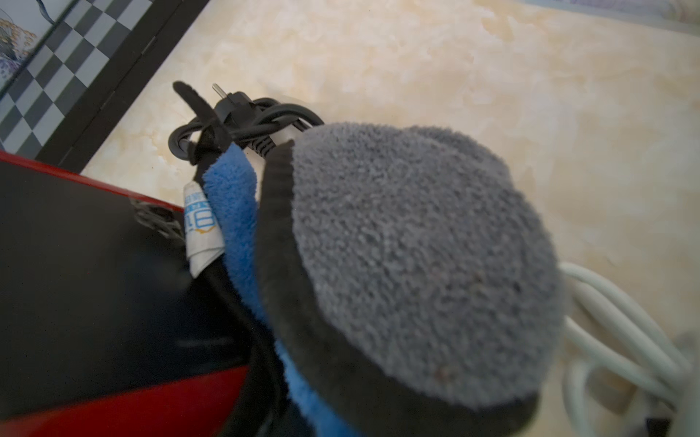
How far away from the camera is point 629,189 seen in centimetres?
13.6

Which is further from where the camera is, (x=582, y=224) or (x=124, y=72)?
(x=124, y=72)

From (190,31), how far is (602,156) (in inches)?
15.69

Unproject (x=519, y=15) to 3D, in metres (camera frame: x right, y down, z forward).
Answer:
(0.132, -0.135, 0.181)

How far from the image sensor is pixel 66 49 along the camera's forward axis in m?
0.28

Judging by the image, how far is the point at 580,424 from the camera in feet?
0.38

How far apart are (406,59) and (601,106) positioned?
0.13 m

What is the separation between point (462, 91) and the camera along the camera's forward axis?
0.18 meters

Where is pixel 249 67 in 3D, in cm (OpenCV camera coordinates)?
(-9.2, -13.3, 24.5)

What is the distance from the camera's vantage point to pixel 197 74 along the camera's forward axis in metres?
0.26

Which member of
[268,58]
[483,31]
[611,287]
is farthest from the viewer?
[268,58]

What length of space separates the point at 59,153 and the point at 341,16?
0.31m

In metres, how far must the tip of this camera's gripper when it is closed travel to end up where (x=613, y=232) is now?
0.16

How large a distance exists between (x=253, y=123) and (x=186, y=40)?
0.19m

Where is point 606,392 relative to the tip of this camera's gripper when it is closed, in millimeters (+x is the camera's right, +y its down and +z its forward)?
(128, 32, 23)

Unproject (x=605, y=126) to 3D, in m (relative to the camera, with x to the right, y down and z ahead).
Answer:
(0.159, -0.047, 0.147)

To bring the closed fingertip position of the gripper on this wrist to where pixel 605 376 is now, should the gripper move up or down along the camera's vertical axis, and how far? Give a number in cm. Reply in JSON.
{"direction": "down", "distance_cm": 2.6}

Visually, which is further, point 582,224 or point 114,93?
point 114,93

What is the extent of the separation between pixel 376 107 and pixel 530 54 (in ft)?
0.36

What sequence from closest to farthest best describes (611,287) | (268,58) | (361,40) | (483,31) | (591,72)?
(611,287)
(591,72)
(483,31)
(361,40)
(268,58)

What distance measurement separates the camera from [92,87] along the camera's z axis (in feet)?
0.81

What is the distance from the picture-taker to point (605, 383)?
12.0 cm

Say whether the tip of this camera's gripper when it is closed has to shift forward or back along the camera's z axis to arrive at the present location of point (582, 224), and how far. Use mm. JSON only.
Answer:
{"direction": "forward", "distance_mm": 43}

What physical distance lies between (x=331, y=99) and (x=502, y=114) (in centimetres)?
12.8

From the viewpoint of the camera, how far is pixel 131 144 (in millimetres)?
263

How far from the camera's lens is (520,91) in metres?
0.17

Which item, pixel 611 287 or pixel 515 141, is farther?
pixel 515 141
